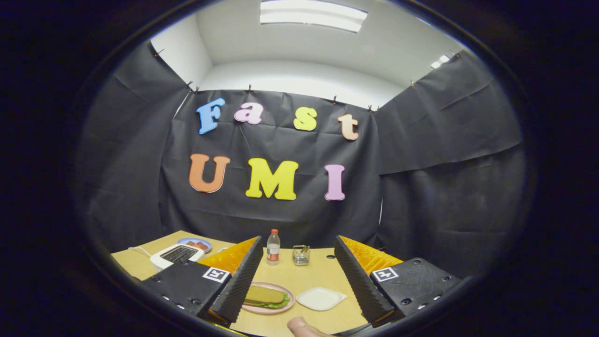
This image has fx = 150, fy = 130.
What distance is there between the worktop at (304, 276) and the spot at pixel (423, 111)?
142.0 cm
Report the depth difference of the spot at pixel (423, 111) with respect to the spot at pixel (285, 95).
-44.4 cm
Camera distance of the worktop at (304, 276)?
51.4 cm
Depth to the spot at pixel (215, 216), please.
86.9 cm
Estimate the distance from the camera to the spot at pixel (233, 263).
8.3 cm
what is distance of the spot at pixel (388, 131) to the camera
115.5 cm
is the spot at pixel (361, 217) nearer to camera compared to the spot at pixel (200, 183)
nope
